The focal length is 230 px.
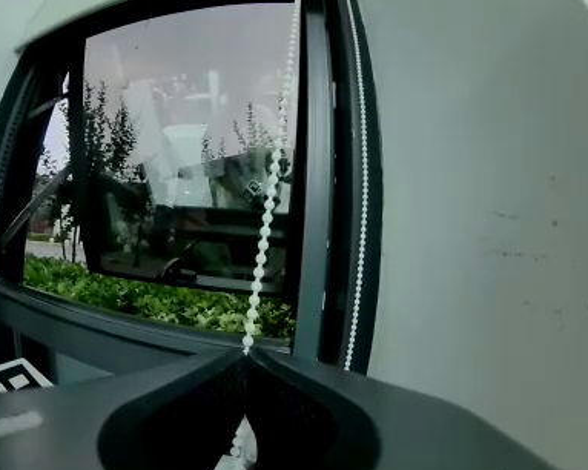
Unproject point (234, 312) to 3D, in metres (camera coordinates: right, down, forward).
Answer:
(-0.175, 0.234, 0.658)

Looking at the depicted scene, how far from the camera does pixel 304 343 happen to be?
26.3 cm

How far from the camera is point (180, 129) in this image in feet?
1.556

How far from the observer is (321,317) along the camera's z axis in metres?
0.270

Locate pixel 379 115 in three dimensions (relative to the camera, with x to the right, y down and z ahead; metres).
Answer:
(0.103, -0.138, 0.254)

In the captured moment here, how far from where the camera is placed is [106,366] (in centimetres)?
25.0

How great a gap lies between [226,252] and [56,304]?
1.281ft

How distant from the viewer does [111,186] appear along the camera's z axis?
49.7 cm

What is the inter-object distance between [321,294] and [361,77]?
27.1 cm

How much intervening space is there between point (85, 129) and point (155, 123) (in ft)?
0.755

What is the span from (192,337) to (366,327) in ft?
0.694

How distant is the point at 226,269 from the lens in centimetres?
58.4

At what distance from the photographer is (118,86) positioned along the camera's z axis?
16.90 inches

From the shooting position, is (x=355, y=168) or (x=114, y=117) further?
(x=114, y=117)

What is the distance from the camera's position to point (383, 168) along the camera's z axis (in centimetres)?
25.1

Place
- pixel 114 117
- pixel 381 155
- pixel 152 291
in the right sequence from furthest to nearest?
pixel 152 291 → pixel 114 117 → pixel 381 155

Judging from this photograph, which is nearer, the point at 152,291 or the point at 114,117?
the point at 114,117

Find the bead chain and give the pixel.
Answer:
[278,148]
